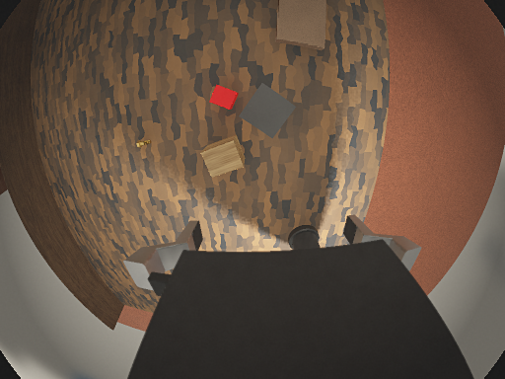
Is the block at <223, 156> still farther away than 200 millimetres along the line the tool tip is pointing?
yes
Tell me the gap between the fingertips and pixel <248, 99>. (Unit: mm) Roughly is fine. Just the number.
315
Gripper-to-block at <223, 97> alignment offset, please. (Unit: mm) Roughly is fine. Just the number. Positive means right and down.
(-73, -110)
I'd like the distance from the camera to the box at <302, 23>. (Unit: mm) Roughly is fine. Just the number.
253
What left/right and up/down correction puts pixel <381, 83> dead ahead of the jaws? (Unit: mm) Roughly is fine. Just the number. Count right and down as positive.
(+284, -184)
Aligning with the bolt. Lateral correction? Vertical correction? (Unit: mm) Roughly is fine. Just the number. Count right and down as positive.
(-277, -29)
